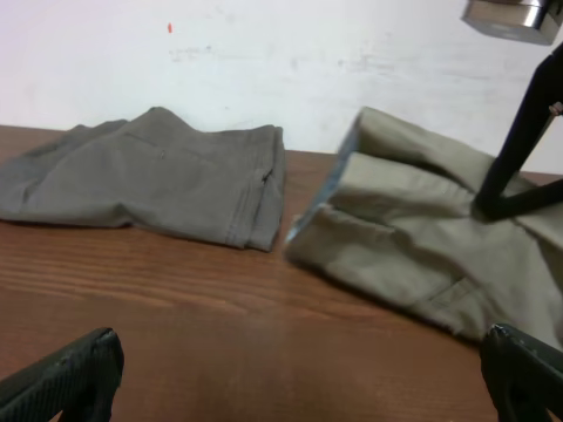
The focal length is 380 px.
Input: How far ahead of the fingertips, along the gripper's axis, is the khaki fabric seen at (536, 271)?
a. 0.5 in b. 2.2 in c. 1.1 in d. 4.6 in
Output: d
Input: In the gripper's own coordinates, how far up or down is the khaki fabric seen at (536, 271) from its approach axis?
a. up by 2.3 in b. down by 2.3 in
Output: b
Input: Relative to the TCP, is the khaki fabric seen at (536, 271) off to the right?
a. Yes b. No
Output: a
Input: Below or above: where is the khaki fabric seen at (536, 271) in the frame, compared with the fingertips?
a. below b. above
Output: b
